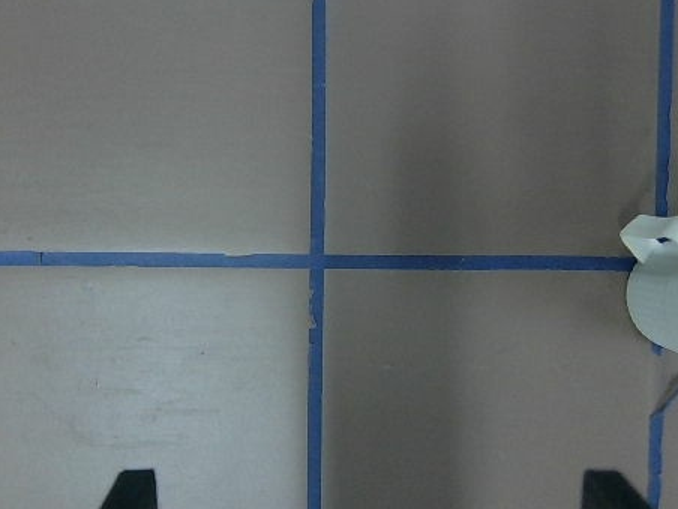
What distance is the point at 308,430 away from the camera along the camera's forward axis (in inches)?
19.32

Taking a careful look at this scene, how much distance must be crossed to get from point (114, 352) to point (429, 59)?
0.979 feet

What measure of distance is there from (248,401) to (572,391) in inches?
8.99

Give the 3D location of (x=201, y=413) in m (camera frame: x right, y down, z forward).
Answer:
(-0.096, 0.111, 0.486)

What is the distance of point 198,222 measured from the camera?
47.7 centimetres

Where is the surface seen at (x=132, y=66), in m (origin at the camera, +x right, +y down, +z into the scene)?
(-0.142, -0.129, 0.468)

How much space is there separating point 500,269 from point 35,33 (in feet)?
1.18

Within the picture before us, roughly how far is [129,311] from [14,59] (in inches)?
7.49

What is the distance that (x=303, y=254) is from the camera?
1.583 feet

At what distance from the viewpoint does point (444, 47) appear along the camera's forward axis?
1.570 ft

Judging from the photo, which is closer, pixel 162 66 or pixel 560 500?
pixel 162 66

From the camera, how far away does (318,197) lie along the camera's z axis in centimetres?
48.1

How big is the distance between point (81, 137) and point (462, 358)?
1.003 feet

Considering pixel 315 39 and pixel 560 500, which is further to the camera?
pixel 560 500

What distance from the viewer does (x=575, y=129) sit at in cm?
48.7

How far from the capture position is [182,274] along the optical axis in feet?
1.57

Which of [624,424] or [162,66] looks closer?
[162,66]

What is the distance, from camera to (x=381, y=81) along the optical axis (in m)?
0.48

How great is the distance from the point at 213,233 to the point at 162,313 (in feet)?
0.22

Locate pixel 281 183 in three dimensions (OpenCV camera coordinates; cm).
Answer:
(-4.0, -4.9, 47.9)

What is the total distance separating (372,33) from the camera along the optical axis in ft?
1.56
